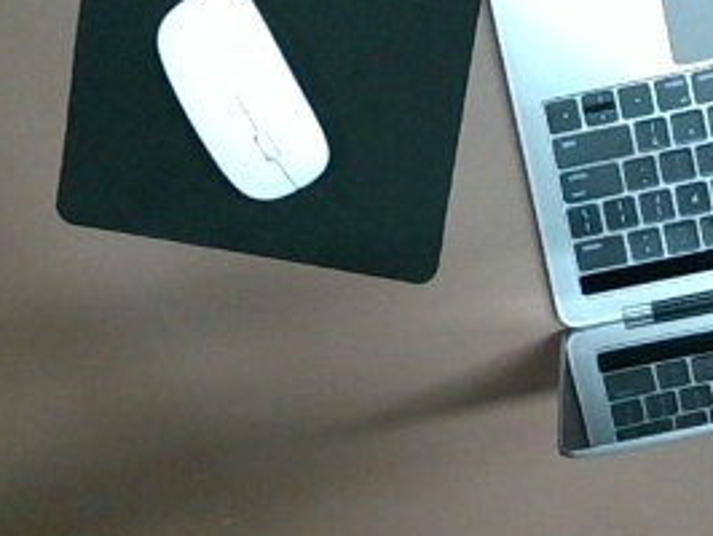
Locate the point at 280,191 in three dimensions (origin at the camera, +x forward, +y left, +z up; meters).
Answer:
(0.543, 0.038, 0.040)

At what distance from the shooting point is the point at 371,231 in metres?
0.553

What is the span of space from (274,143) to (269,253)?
6.5 centimetres

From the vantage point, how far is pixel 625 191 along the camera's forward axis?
1.703 feet

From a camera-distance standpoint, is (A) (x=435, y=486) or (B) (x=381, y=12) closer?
(B) (x=381, y=12)

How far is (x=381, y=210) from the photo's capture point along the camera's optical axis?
55.0 cm

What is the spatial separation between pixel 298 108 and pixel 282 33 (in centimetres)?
4.3

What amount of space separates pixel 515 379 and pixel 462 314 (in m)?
0.045

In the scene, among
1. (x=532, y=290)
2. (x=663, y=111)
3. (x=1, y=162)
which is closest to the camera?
(x=663, y=111)

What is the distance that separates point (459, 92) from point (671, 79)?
10.8cm

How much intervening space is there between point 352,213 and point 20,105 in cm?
18.6

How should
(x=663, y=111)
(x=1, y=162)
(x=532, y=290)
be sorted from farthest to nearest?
(x=1, y=162)
(x=532, y=290)
(x=663, y=111)

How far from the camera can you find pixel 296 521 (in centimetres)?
59.8

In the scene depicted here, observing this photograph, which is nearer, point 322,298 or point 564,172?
point 564,172

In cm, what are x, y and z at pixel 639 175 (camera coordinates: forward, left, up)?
(51.5, -14.4, 4.7)

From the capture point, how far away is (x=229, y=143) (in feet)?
1.751

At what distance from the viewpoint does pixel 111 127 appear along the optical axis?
56.5cm

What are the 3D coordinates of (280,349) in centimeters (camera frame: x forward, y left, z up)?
(57.7, 3.9, -4.3)

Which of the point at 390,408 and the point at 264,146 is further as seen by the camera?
the point at 390,408

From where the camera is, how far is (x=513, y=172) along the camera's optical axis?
53.3cm

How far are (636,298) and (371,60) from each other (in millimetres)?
185

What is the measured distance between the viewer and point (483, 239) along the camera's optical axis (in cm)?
54.4

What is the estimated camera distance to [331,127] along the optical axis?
1.784 feet
